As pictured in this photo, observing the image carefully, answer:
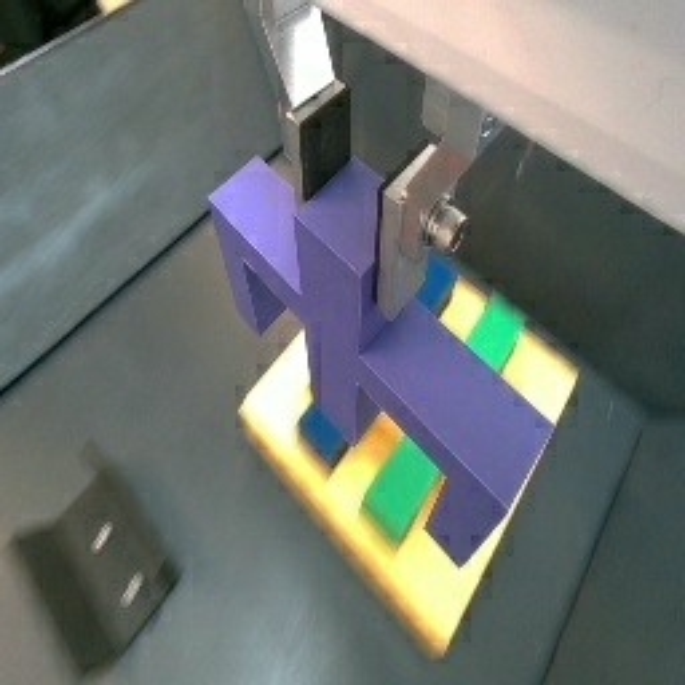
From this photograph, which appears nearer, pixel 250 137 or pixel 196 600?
pixel 196 600

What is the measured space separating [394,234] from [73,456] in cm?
43.3

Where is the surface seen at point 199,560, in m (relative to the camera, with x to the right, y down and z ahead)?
(-0.125, 0.152, 0.384)

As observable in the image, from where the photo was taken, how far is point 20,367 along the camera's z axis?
461mm

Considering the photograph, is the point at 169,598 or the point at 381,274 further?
the point at 169,598

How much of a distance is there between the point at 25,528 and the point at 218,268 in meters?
0.285

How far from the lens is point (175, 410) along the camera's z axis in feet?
1.465

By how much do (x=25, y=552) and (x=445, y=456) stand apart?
387 millimetres

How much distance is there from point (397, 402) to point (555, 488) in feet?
1.088

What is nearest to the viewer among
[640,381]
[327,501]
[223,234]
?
[223,234]

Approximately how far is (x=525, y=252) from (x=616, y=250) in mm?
89

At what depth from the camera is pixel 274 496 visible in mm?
408

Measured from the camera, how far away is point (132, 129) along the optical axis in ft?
1.692

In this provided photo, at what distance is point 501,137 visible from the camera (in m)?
0.413

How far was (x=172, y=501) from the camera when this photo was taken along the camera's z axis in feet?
1.334

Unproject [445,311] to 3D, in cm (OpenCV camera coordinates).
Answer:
(11.4, -2.4, 43.2)

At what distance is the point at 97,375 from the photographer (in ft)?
1.525

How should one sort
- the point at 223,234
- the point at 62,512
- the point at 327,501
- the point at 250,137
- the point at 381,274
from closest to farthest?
the point at 381,274 → the point at 223,234 → the point at 327,501 → the point at 62,512 → the point at 250,137

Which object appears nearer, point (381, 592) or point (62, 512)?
point (381, 592)

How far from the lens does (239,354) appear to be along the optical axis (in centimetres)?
47.5

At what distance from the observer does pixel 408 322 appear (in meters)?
0.170

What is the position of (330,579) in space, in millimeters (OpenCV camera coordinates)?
(-4, 161, 377)

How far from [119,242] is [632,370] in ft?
1.944
